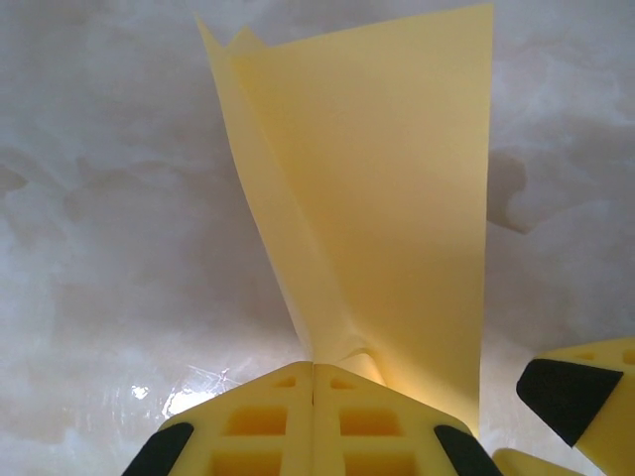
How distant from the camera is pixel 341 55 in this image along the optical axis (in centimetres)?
12.3

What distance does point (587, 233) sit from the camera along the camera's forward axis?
0.138 m

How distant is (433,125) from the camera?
129mm

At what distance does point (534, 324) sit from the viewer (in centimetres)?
13.9

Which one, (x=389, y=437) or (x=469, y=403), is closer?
(x=389, y=437)

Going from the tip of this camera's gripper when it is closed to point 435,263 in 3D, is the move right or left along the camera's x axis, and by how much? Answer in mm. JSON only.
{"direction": "right", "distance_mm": 41}

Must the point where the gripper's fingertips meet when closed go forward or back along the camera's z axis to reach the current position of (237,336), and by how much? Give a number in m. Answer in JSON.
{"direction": "forward", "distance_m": 0.035}

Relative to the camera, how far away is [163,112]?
120mm

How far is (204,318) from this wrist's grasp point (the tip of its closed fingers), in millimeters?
50

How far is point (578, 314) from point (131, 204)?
0.524 feet

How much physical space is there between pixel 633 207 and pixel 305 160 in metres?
0.120

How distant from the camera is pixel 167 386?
128 mm

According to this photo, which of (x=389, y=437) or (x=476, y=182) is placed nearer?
(x=389, y=437)

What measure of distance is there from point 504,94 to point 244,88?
8.6 cm

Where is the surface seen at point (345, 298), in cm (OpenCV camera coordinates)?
(1.1, 1.9, 12.9)

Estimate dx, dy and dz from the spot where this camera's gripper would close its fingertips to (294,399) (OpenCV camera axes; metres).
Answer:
(-0.004, -0.005, -0.021)

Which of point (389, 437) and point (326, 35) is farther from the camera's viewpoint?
point (326, 35)

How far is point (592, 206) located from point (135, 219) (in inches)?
6.16

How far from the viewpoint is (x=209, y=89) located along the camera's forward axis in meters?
0.121

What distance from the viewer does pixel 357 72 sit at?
12.4 cm

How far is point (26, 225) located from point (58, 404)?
0.058 m

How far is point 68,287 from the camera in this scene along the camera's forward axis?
4.82 inches

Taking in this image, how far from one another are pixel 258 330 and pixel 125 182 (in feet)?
0.208

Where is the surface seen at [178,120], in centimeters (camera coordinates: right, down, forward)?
(-4.1, -3.8, 12.1)

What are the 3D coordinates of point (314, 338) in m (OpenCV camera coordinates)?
(0.001, 0.032, 0.129)
